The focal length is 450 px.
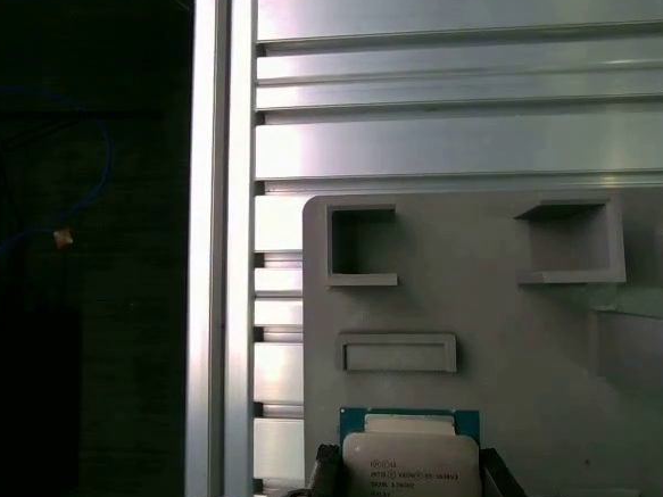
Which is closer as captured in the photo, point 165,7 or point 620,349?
point 620,349

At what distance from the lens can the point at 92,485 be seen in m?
1.006

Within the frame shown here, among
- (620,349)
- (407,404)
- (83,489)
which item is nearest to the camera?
(620,349)

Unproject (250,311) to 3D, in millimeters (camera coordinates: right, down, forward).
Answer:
(-43, 33, 238)

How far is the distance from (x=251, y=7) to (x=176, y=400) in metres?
0.940

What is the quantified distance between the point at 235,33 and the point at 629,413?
281 millimetres

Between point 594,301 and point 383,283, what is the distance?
4.33 inches

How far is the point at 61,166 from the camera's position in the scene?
1071 mm

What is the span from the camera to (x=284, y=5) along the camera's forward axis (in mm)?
249

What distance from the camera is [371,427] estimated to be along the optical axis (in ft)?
0.434

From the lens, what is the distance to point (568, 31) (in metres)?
0.234

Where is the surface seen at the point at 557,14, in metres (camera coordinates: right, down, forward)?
(0.119, -0.124, 0.234)

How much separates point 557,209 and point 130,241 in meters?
1.012

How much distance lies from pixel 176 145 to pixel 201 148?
0.882 m

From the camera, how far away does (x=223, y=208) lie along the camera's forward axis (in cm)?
24.5

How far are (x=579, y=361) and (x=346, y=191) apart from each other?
0.468 feet

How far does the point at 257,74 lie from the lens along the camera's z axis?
0.248 m

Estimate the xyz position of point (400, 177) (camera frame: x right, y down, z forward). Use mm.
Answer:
(37, -37, 237)

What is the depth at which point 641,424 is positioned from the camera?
0.212 m

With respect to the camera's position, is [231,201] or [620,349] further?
[231,201]

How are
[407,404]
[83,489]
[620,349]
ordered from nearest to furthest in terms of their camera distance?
1. [620,349]
2. [407,404]
3. [83,489]

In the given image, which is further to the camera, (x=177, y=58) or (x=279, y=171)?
(x=177, y=58)

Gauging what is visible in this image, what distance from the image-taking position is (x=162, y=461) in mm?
998
